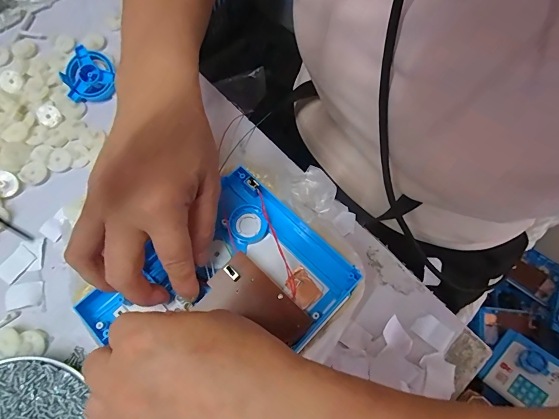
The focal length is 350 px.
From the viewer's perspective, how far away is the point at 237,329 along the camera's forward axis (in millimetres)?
163

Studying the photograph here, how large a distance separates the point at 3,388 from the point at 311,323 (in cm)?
21.3

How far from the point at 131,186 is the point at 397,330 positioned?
0.226 meters

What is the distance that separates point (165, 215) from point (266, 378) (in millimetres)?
104

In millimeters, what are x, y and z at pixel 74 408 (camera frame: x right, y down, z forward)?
(-141, 136, 231)

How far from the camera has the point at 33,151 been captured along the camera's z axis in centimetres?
32.2

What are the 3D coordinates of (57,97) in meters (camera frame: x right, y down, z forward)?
(-0.226, -0.113, 0.346)

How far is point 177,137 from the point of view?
0.662 feet

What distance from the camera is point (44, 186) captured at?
31.4cm

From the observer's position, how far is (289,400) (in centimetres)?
13.9

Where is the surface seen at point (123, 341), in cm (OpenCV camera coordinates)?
(-7.5, 6.3, 16.3)

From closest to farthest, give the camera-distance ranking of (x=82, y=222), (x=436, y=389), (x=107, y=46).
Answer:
(x=82, y=222) → (x=436, y=389) → (x=107, y=46)

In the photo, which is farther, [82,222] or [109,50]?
[109,50]

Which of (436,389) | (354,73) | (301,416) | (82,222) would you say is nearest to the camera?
(301,416)

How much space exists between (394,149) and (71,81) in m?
0.314

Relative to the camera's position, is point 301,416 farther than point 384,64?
No

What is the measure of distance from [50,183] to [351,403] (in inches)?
12.47

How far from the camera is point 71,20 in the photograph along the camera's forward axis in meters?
0.392

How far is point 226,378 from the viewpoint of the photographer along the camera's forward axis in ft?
0.481

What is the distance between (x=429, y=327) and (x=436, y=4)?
0.229 meters

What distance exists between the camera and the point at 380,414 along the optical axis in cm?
13.5

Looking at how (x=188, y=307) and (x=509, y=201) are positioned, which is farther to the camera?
(x=188, y=307)

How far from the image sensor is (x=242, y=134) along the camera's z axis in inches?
13.69
